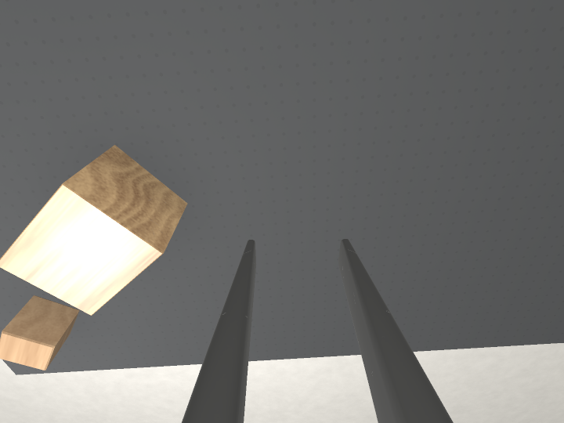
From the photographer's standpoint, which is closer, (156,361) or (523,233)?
(523,233)

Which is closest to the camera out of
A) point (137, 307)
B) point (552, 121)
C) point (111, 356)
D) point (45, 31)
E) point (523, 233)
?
point (45, 31)

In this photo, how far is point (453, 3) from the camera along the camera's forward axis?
5.61 inches

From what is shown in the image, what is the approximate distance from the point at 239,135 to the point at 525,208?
0.20 meters

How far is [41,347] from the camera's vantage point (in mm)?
214

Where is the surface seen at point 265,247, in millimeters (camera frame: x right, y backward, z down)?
(-12, -215, 25)

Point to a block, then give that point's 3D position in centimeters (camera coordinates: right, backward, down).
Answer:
[96, 232], at (-8.8, -14.3, 1.0)

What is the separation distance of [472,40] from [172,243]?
21.2cm

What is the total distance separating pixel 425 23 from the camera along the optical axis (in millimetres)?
146

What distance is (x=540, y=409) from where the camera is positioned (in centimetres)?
176.0

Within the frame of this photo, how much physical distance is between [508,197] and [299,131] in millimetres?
147

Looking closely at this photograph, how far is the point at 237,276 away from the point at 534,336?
309 millimetres

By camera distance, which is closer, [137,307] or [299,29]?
[299,29]

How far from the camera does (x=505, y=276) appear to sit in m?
0.24

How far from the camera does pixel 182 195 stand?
0.629ft

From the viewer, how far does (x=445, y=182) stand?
192 mm

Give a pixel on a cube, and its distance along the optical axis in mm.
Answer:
[37,333], 215 mm

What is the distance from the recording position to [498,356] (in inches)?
57.90

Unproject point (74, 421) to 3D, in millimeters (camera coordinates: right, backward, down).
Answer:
(-1165, -1686, 1174)
